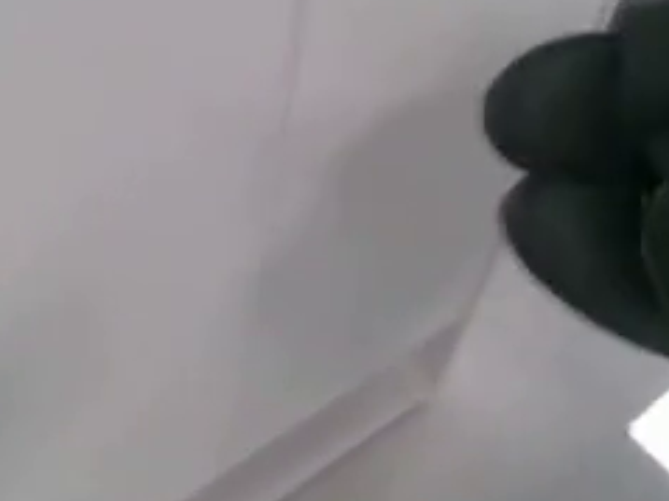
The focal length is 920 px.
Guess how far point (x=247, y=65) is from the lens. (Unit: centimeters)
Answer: Close to 33.2 cm.
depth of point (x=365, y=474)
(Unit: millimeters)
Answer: It's about 812 mm away.
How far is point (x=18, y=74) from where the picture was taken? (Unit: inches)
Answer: About 10.1 in from the camera.
